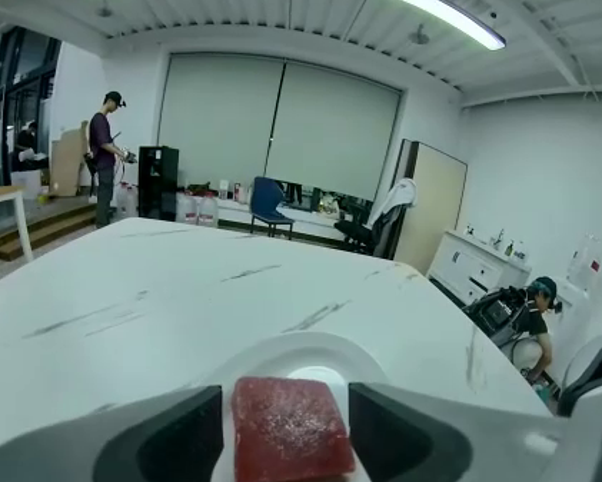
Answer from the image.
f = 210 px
Guess how far pixel [396, 311] is from the lens.

I'd say 0.29 meters.

Estimate the camera's range to the meat at [290, 428].

I'd estimate 0.07 meters.

